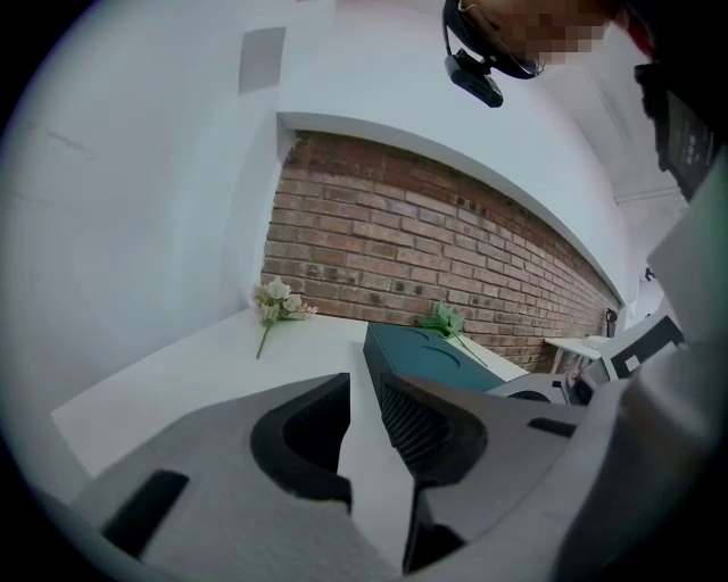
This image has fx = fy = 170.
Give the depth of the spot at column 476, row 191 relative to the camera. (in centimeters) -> About 63.5 cm from the camera.
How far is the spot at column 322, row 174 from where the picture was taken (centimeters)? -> About 55.2 cm from the camera.
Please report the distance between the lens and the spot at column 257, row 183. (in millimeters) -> I'd say 431 mm.
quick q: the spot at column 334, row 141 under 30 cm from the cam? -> nope
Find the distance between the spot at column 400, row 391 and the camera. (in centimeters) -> The depth is 8.3 cm.
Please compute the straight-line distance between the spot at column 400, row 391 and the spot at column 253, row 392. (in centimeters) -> roughly 20.1 cm
